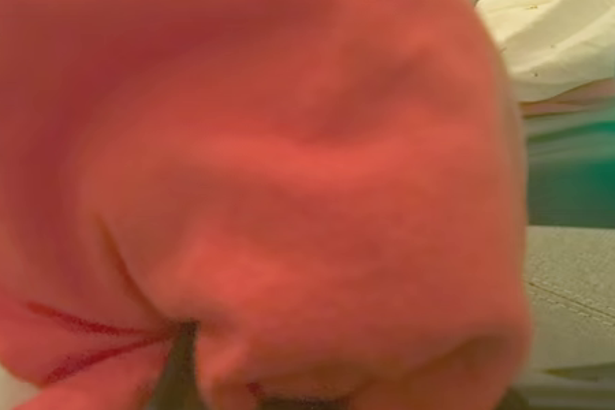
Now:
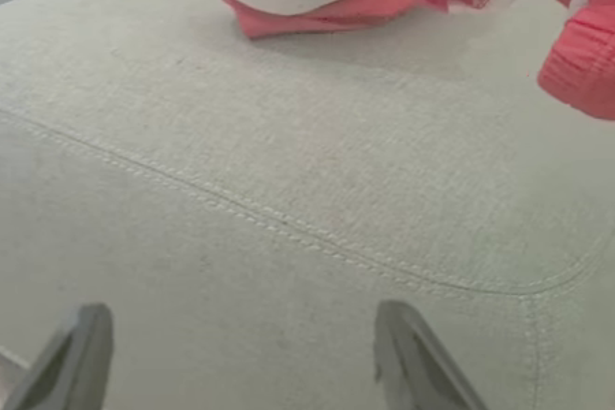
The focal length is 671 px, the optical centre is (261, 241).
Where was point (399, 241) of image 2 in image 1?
out of view
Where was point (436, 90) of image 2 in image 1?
out of view
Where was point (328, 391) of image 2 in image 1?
out of view
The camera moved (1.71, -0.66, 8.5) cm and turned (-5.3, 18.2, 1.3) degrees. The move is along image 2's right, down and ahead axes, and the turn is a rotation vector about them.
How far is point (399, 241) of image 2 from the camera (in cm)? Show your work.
Match in image 1: out of view, so can't triangulate
Depth by eye ≈ 33.9 cm
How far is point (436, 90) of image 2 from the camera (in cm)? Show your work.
Match in image 1: out of view, so can't triangulate
Depth by eye ≈ 41.7 cm
